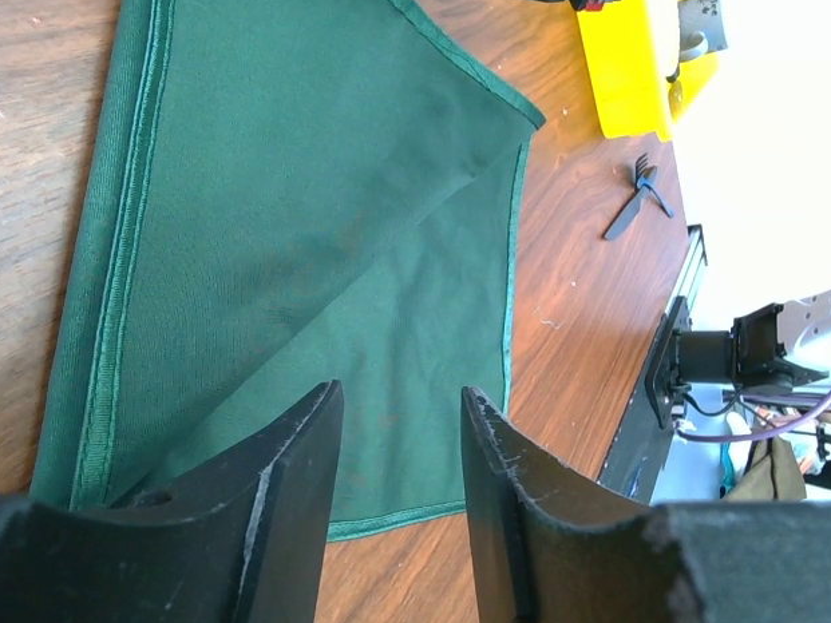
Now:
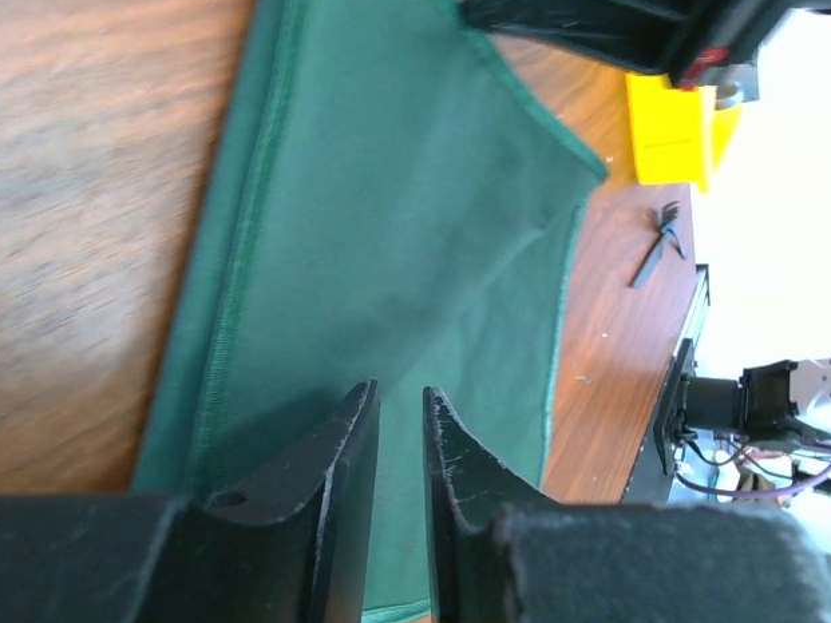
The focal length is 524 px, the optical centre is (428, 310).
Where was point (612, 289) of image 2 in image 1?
[579, 239]
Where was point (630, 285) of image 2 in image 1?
[602, 237]
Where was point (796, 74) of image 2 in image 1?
[769, 21]
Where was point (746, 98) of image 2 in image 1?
[712, 47]
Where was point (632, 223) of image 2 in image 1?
[599, 177]
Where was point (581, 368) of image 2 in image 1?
[547, 313]
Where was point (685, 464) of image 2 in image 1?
[687, 421]
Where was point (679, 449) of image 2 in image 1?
[678, 406]
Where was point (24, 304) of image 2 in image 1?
out of view
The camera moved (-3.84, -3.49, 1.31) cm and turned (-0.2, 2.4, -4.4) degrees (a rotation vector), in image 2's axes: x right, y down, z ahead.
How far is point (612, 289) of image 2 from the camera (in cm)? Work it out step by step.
Same point in image 1: (579, 239)
Lens distortion: small
Without the rotation = (579, 239) rotated by (0.2, -2.4, 4.4) degrees = (561, 249)
Disparity in x = 561 - 612 = -51 px
Pixels from centre = 561 - 428 = 133 px
Depth = (focal length · move right - pixels from centre · move ahead) / disparity = (524 · (-3.84) - 133 · 1.31) / (-51) = (-2012.16 - 174.23) / (-51) = -2186.39 / (-51) = 42.9 cm
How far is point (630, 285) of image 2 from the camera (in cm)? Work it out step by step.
Same point in image 1: (602, 237)
Lens distortion: small
Without the rotation = (602, 237) rotated by (0.2, -2.4, 4.4) degrees = (583, 249)
Disparity in x = 583 - 630 = -47 px
Pixels from centre = 583 - 428 = 155 px
Depth = (focal length · move right - pixels from centre · move ahead) / disparity = (524 · (-3.84) - 155 · 1.31) / (-47) = (-2012.16 - 203.05) / (-47) = -2215.21 / (-47) = 47.1 cm
